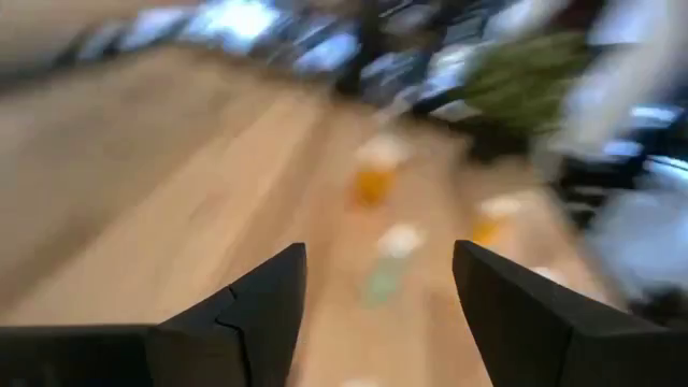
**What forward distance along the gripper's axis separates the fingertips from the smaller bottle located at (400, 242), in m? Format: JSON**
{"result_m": 0.228}

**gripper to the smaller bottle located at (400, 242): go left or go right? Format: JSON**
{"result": "right"}

